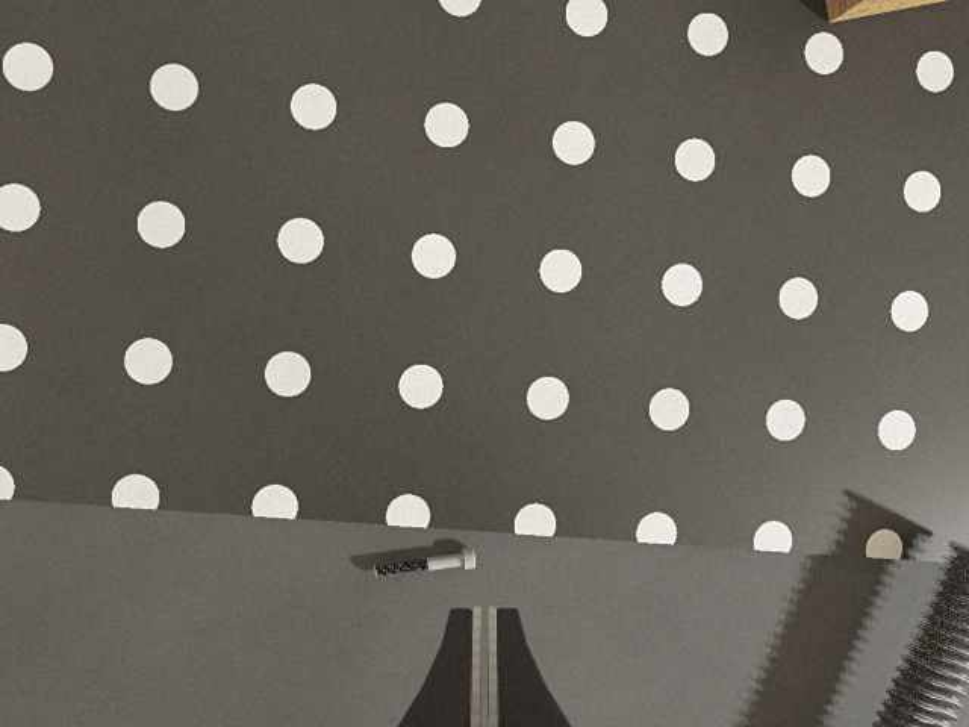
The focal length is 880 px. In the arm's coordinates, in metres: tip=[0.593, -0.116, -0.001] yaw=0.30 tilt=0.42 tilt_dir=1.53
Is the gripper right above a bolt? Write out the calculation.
Bolt: at (430, 564)
Spot straight below the gripper: (439, 540)
Offset right in the image ~ -0.002 m
Offset up in the image ~ -0.004 m
Image right, in the arm's axes = (cos(yaw), sin(yaw)) = (cos(0.30), sin(0.30)) = (0.955, 0.296)
Image up, in the arm's axes = (-sin(yaw), cos(yaw)) = (-0.296, 0.955)
Move = offset right * image right + offset up * image up = -0.002 * (0.955, 0.296) + (-0.004) * (-0.296, 0.955) = (-0.001, -0.004) m
New position = tip + move = (0.593, -0.116) + (-0.001, -0.004) = (0.592, -0.120) m
Distance to move = sqrt((-0.001)**2 + (-0.004)**2) = 0.004 m
Lined up (within 0.02 m)? 0.004 < 0.02, so yes
